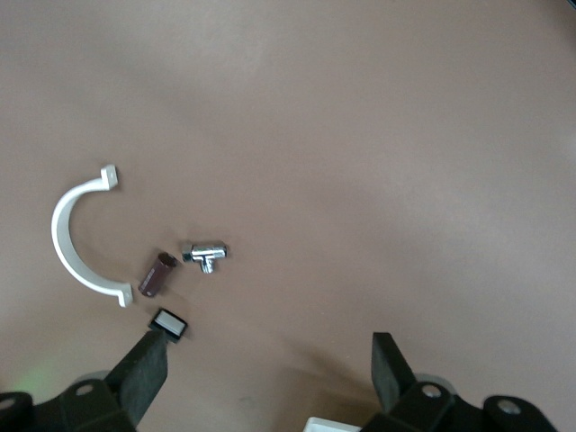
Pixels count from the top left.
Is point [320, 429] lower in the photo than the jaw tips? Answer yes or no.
Yes.
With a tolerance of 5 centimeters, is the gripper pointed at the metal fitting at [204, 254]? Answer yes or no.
No.
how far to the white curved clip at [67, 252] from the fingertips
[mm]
Distance is 443 millimeters.
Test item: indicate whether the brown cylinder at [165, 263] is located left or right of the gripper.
I'd say left.
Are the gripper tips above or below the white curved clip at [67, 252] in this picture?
In the picture, the gripper tips are below the white curved clip at [67, 252].
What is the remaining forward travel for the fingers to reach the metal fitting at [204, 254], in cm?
31.0 centimeters from the fingertips.
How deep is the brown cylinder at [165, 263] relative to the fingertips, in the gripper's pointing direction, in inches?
Close to 12.3 inches.
